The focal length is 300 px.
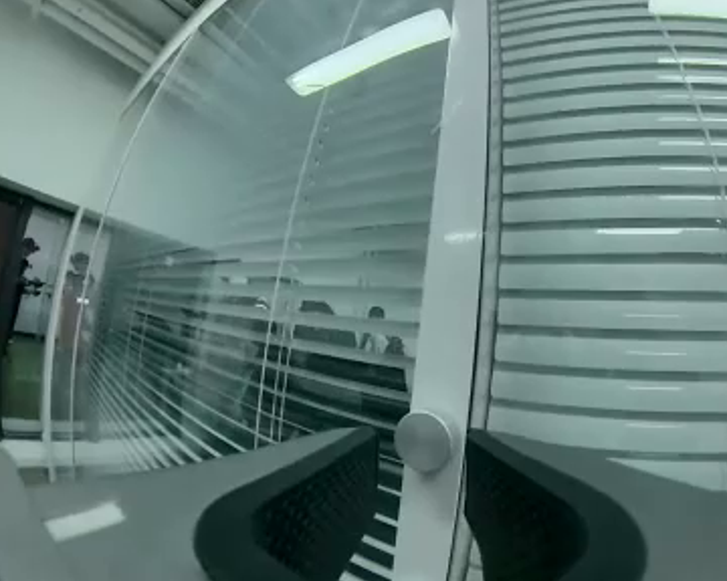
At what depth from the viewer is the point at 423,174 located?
217 mm

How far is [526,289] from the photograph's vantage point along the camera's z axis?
15.8cm

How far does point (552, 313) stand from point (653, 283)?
0.059 meters

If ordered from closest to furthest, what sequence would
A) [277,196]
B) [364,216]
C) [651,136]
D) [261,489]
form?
[261,489]
[651,136]
[364,216]
[277,196]

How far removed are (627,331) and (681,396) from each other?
45 millimetres

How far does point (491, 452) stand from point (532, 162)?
175 millimetres

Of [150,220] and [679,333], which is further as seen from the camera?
[150,220]

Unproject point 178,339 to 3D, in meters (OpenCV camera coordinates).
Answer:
(-0.252, 0.065, 0.396)

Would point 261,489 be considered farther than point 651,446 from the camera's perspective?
No

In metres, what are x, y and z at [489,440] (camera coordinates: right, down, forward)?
(0.041, 0.052, 0.091)

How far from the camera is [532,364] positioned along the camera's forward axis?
147 mm

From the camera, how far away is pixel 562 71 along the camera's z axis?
0.165 metres

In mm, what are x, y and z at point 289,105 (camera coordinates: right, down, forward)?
(-101, -232, 359)

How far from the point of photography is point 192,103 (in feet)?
2.066

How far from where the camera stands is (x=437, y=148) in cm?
21.4

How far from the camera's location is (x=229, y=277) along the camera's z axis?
34.4 centimetres

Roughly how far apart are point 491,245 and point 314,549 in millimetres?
170

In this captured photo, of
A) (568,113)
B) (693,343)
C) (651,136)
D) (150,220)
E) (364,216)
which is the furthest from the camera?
(150,220)

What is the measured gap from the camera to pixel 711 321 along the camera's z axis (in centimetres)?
9.2

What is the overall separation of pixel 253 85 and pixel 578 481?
59.9cm

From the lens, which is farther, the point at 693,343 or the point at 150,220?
the point at 150,220

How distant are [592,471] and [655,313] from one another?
0.112 metres

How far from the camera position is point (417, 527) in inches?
5.91
